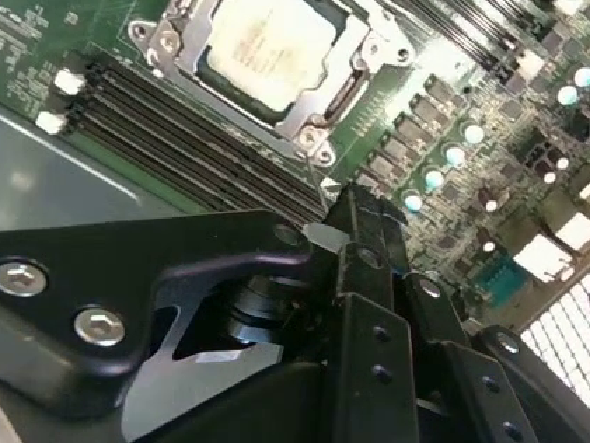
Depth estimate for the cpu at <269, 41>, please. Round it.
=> Roughly 23 centimeters.
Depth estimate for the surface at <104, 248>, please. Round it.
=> Roughly 8 centimeters.
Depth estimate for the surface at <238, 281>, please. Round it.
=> Roughly 11 centimeters.
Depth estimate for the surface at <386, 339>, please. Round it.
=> Roughly 9 centimeters.
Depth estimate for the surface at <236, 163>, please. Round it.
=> Roughly 26 centimeters.
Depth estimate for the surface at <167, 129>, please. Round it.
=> Roughly 25 centimeters.
